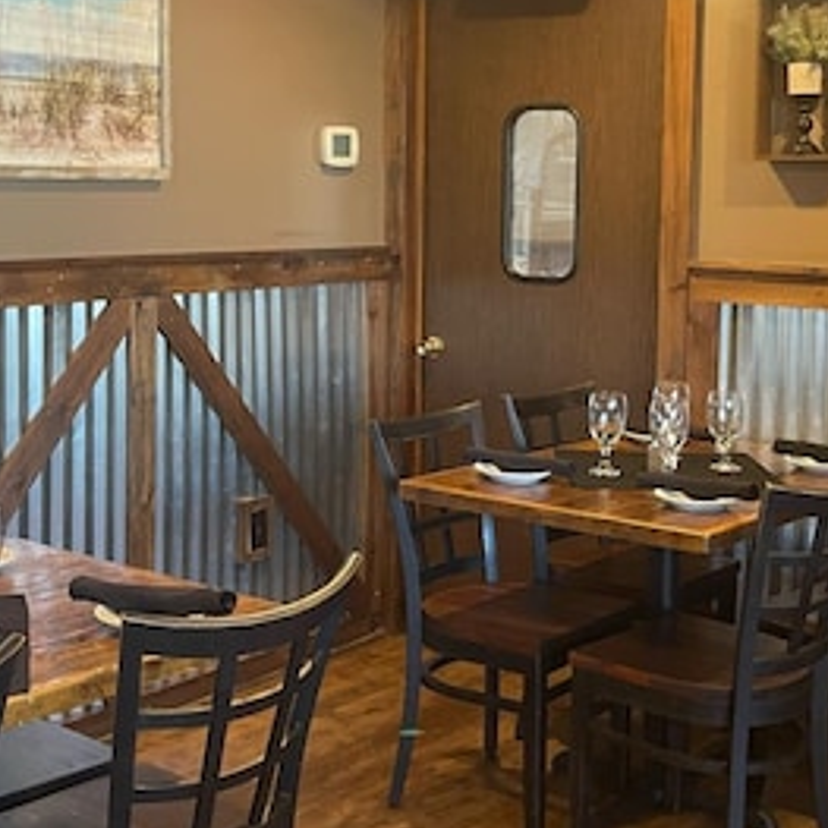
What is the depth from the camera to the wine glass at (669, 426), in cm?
410.9
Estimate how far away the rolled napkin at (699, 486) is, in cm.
380.1
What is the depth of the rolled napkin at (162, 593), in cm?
268.8
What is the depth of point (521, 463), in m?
3.988
